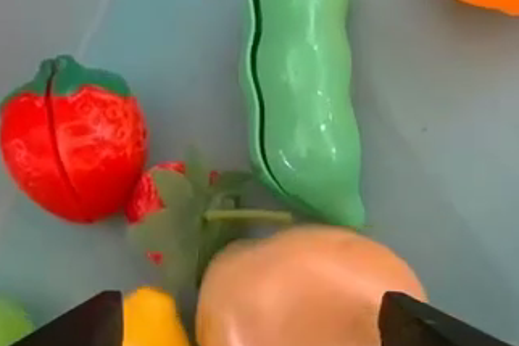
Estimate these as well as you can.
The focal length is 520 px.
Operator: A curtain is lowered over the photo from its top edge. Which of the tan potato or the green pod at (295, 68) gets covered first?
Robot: The green pod
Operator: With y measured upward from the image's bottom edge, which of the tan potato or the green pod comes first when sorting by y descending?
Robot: The green pod
